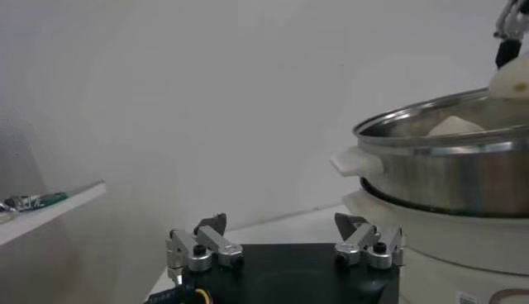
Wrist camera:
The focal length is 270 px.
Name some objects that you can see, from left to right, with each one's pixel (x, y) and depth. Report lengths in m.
- white shelf: [23, 223], 0.405 m
- white electric cooker: [457, 259], 0.259 m
- metal steamer pot: [485, 173], 0.214 m

